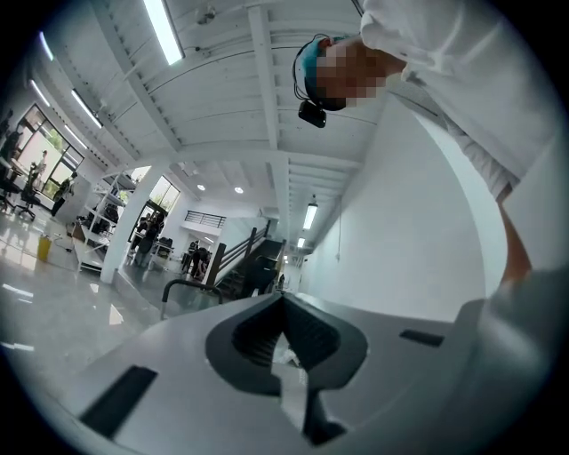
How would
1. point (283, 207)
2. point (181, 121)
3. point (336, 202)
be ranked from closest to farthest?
point (181, 121)
point (336, 202)
point (283, 207)

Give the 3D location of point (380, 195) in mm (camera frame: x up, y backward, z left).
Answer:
(311, -1121, -930)

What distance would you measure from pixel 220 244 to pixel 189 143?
2326mm

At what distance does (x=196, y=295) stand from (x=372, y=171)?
3.76m

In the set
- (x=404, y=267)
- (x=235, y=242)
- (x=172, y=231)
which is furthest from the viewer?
(x=172, y=231)

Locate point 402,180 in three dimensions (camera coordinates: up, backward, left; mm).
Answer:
(362, -804, -899)

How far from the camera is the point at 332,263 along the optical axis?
2.44m

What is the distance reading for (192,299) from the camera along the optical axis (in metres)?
2.16

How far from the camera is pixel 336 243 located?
2404 millimetres

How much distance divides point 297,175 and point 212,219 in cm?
464.8

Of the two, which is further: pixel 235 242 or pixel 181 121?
pixel 235 242

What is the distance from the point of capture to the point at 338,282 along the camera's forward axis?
187.6 centimetres

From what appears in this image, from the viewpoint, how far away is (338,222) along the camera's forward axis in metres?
2.53

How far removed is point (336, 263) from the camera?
2171 mm

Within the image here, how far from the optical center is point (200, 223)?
537.8 centimetres

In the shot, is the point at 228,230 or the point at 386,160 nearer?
the point at 386,160

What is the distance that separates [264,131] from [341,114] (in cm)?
103.7

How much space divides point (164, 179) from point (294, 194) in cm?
644.2

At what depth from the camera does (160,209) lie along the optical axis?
16.368 ft

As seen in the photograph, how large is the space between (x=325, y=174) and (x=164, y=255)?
25.241 ft

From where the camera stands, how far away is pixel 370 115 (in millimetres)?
1105

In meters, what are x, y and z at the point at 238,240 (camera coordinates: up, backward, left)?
(-0.401, -4.188, 1.485)
